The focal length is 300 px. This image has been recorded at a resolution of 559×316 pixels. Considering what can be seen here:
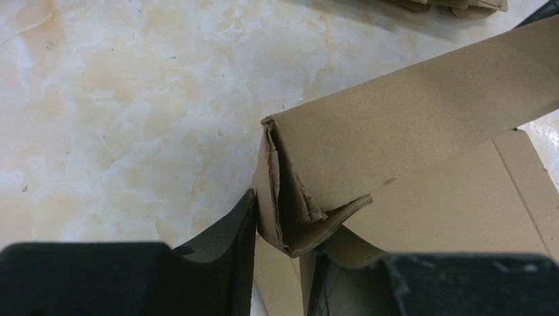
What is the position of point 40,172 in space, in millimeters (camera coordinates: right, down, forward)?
(-156, 9, 192)

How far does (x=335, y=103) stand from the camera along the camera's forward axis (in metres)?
0.08

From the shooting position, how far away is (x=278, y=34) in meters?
0.24

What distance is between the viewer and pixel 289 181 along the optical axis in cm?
8.2

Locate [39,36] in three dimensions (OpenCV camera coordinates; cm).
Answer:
(-17.0, -8.6, 20.8)

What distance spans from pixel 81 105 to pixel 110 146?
0.117 feet

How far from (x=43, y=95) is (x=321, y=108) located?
212 mm

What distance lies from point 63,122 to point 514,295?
244 mm

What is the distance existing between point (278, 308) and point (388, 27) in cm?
23.9

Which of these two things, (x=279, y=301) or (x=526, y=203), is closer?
(x=279, y=301)

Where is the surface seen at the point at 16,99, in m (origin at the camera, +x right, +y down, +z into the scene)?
(-0.177, -0.040, 0.198)

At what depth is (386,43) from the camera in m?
0.25

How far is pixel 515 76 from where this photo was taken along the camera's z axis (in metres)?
0.09

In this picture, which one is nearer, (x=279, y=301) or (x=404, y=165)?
(x=404, y=165)

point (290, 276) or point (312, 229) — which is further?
point (290, 276)

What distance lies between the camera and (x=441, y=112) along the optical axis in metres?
0.09

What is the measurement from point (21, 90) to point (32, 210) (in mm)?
82

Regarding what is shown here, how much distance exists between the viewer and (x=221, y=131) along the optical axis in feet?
0.71

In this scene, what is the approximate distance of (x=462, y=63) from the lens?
88 mm

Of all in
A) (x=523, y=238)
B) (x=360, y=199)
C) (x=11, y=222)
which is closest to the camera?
(x=360, y=199)

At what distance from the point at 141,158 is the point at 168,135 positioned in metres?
0.02

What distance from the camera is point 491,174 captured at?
23.2 centimetres

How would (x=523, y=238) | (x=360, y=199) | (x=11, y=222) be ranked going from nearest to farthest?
(x=360, y=199) < (x=11, y=222) < (x=523, y=238)
